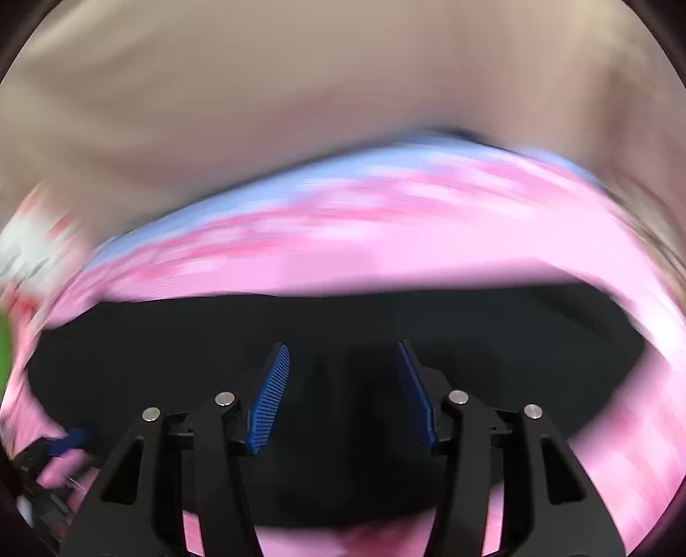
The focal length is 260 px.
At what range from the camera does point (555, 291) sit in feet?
0.558

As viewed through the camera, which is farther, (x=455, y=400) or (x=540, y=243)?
(x=540, y=243)

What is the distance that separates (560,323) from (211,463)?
225mm

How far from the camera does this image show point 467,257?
0.730ft

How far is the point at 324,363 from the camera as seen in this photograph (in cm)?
18.1

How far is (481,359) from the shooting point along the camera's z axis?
155 mm

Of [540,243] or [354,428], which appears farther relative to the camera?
[540,243]

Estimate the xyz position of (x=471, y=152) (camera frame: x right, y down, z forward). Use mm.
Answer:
(203, -202, 344)

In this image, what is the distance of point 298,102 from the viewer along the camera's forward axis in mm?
291

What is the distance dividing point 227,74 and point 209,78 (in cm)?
2.5

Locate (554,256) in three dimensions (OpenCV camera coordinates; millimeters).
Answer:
(207, -24, 196)

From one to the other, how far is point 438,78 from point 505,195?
0.191 metres

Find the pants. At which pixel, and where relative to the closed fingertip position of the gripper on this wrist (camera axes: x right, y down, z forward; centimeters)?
[343, 325], offset (0.0, -0.2, 7.2)

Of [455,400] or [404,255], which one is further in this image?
[404,255]

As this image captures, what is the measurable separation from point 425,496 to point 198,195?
530 mm

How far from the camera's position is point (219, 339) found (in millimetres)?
210

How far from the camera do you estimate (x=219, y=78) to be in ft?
0.774

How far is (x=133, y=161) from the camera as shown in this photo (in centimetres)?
31.3
